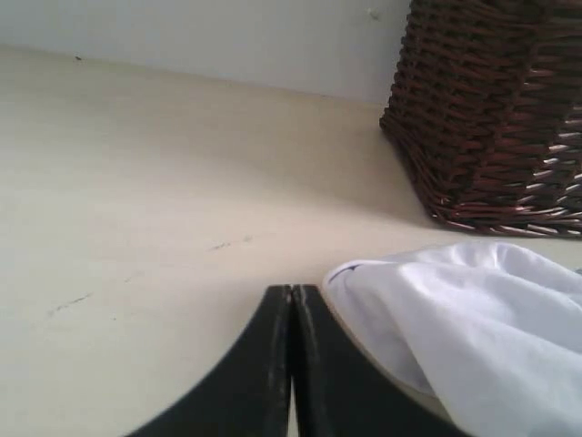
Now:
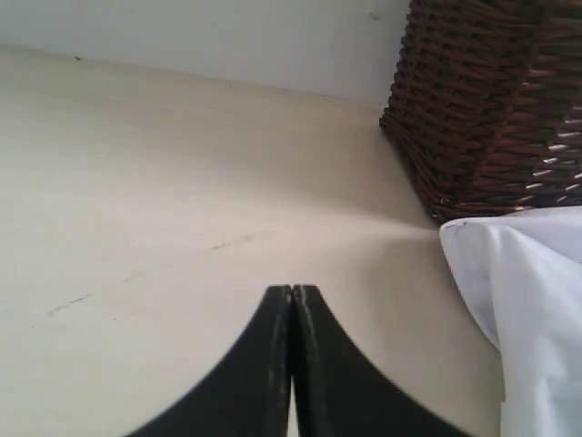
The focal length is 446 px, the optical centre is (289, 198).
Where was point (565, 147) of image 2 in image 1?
[565, 147]
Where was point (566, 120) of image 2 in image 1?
[566, 120]
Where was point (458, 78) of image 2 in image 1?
[459, 78]
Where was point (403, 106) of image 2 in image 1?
[403, 106]
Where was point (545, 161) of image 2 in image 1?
[545, 161]
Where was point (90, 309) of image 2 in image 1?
[90, 310]
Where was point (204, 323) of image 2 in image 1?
[203, 324]
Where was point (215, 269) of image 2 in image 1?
[214, 270]
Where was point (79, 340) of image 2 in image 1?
[79, 340]
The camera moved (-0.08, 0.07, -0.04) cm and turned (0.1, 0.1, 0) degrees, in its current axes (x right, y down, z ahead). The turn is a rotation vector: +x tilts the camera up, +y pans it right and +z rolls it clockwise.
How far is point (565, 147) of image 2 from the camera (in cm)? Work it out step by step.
In image 1: (565, 147)
Lens distortion: small
With the camera's turn undone = (565, 147) rotated by (-0.1, -0.1, 0) degrees = (564, 148)
Shift in x = 564 - 565 = -1 px, too small to triangulate
Depth by eye ≈ 39.6 cm
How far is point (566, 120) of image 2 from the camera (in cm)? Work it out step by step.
In image 1: (566, 120)
Lens distortion: small
With the camera's turn undone = (566, 120) rotated by (-0.1, -0.1, 0) degrees = (565, 121)
Shift in x = 565 - 566 = -1 px, too small to triangulate
Depth by eye ≈ 37.6 cm
